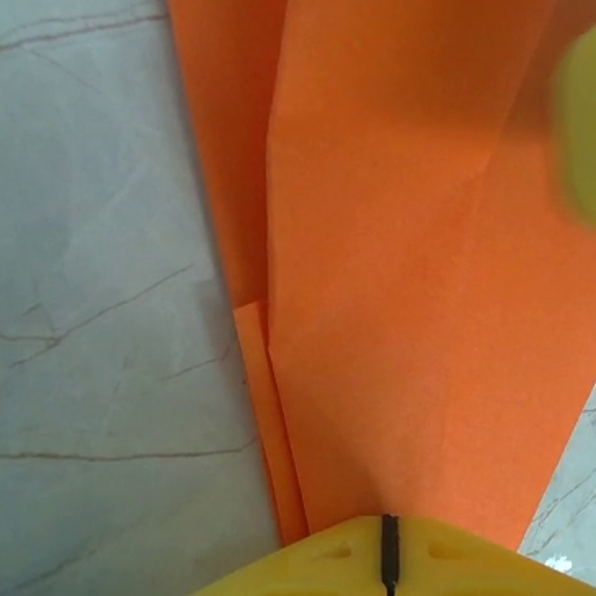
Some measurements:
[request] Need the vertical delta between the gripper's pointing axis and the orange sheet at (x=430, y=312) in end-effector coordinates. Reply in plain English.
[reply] In end-effector coordinates, the vertical delta from the gripper's pointing axis to the orange sheet at (x=430, y=312) is 1.2 inches up.
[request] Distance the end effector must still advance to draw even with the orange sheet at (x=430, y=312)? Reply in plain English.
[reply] Only counting the approach direction, the orange sheet at (x=430, y=312) is forward of the fingertip plane by 0.7 inches.
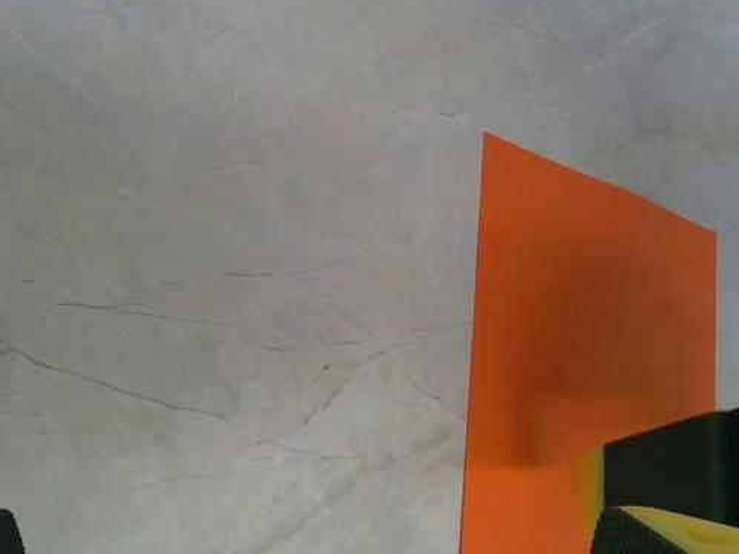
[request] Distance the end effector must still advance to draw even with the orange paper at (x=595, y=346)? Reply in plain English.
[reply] Only counting the approach direction, the orange paper at (x=595, y=346) is forward of the fingertip plane by 6.4 inches.
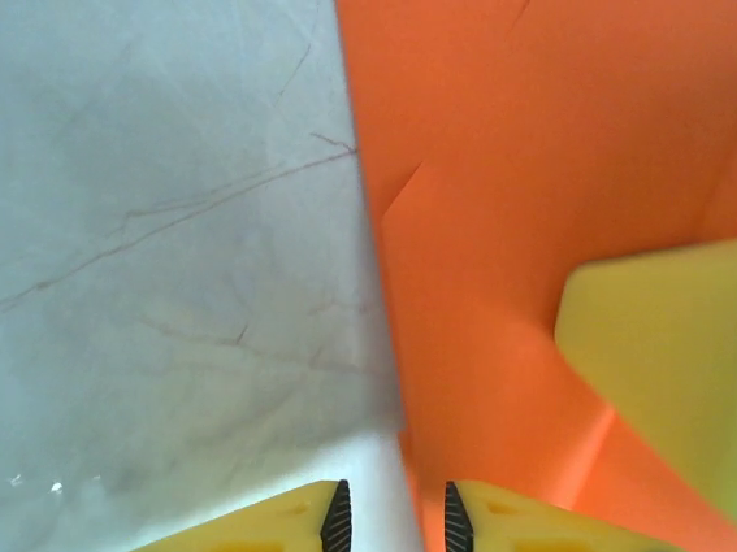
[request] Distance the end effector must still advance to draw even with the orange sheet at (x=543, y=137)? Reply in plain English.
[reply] Only counting the approach direction, the orange sheet at (x=543, y=137) is forward of the fingertip plane by 1.4 inches.
